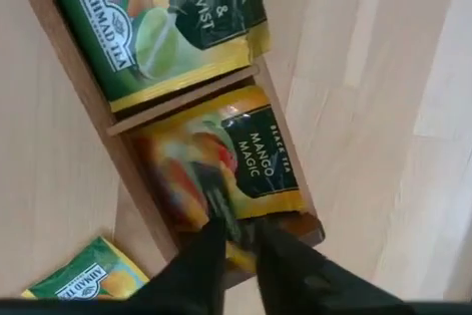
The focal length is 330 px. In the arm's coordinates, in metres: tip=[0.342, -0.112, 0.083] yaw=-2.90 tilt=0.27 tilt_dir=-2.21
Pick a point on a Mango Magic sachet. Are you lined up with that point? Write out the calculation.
Mango Magic sachet: pixel (227, 171)
Spot straight below the gripper: (200, 199)
Gap right in the picture: about 0.012 m
Gap up in the picture: about 0.015 m
Picture right, in the arm's axes = (cos(yaw), sin(yaw)) = (cos(-2.90), sin(-2.90)) = (-0.971, -0.239)
Picture up, in the arm's axes = (-sin(yaw), cos(yaw)) = (0.239, -0.971)
Move = gap right * picture right + gap up * picture up = 0.012 * (-0.971, -0.239) + 0.015 * (0.239, -0.971) = (-0.008, -0.017) m
New position = tip + move = (0.342, -0.112) + (-0.008, -0.017) = (0.334, -0.129) m
Distance to move = sqrt((-0.008)^2 + (-0.017)^2) = 0.019 m
Lined up (within 0.02 m)? 0.019 < 0.02, so yes
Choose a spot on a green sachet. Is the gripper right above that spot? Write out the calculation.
Green sachet: pixel (157, 41)
Spot straight below the gripper: (200, 199)
Gap right in the picture: about -0.020 m
Gap up in the picture: about 0.069 m
Picture right, in the arm's axes = (cos(yaw), sin(yaw)) = (cos(-2.90), sin(-2.90)) = (-0.971, -0.239)
Picture up, in the arm's axes = (-sin(yaw), cos(yaw)) = (0.239, -0.971)
Move = gap right * picture right + gap up * picture up = -0.020 * (-0.971, -0.239) + 0.069 * (0.239, -0.971) = (0.036, -0.062) m
New position = tip + move = (0.342, -0.112) + (0.036, -0.062) = (0.378, -0.174) m
Distance to move = sqrt(0.036^2 + (-0.062)^2) = 0.072 m
Lined up (within 0.02 m)? 0.072 >= 0.02, so no
